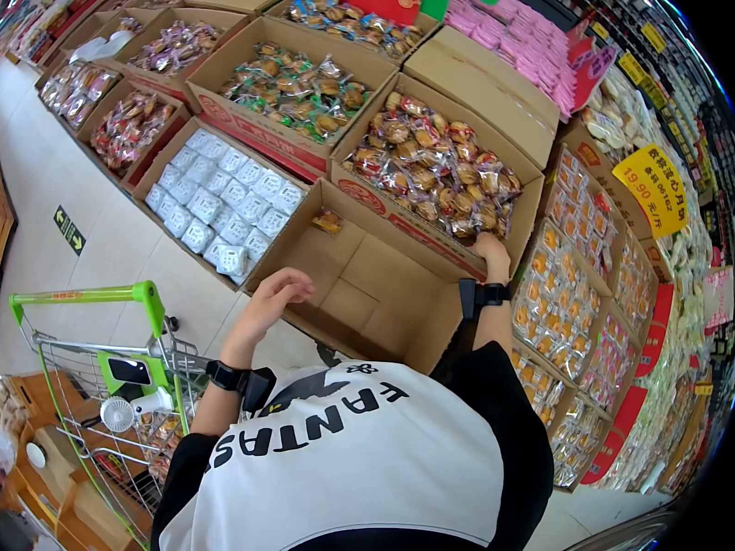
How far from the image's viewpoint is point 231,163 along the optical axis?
0.575 metres

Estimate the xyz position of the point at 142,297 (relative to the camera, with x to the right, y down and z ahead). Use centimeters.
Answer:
(-33.4, 3.8, 32.3)

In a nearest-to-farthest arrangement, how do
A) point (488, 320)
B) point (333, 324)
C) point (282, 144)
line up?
1. point (488, 320)
2. point (282, 144)
3. point (333, 324)

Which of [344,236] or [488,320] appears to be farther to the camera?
[344,236]

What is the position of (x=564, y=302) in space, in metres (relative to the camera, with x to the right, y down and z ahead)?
(0.527, 0.076, 0.614)

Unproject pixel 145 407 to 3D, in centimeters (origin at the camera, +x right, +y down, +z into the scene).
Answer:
(-51.3, 33.1, 46.5)

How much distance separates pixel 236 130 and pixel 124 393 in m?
0.729

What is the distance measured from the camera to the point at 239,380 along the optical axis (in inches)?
13.55

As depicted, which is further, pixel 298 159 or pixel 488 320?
pixel 298 159

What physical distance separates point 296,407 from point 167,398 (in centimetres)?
49.8

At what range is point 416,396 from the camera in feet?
0.859

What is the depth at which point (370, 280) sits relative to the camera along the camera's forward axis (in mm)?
673

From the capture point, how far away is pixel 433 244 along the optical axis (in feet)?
1.738

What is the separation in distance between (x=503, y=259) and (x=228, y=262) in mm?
523

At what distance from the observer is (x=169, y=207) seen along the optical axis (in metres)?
0.546

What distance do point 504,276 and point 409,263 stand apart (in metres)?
0.290

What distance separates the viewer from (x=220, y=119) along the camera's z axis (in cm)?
53.1

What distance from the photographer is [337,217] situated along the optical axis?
0.665 metres

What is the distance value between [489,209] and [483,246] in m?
0.165

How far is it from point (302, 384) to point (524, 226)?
51.0cm

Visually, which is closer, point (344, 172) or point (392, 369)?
point (392, 369)

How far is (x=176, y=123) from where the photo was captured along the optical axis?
507 millimetres

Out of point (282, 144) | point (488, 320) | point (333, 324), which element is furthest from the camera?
point (333, 324)
